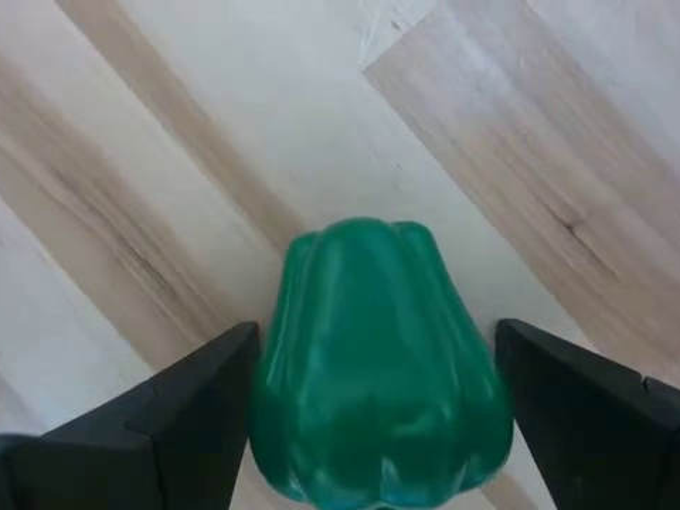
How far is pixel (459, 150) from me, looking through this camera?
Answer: 10.1 cm
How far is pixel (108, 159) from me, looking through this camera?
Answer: 10.6 cm
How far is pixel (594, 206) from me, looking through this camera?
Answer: 10.1 cm
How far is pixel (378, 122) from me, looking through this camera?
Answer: 10.2 cm
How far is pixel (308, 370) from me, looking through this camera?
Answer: 7.7 cm
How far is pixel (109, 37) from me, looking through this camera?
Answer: 10.3 cm
